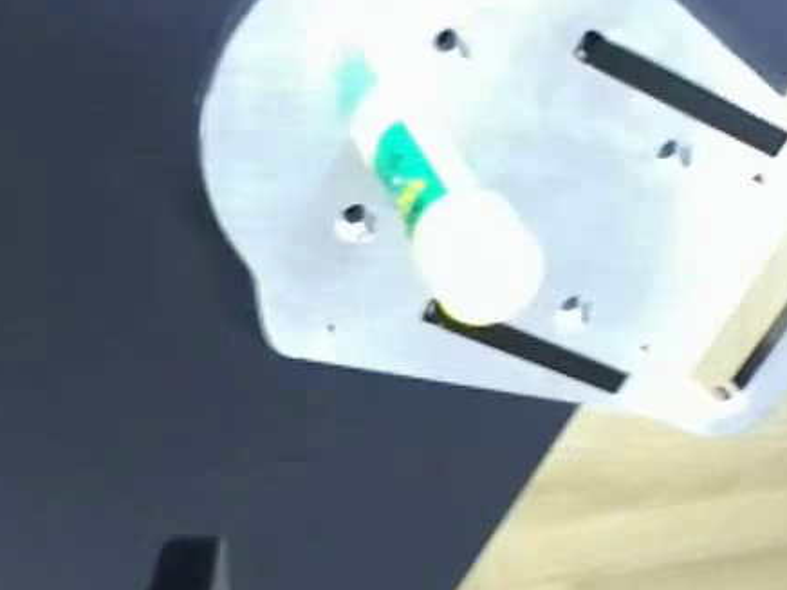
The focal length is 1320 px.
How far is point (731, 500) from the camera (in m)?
1.632
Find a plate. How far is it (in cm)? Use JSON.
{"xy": [562, 127], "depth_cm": 48.3}
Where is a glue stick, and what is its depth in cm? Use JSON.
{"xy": [410, 170], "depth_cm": 41.8}
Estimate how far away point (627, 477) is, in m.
1.578
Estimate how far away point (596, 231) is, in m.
0.510
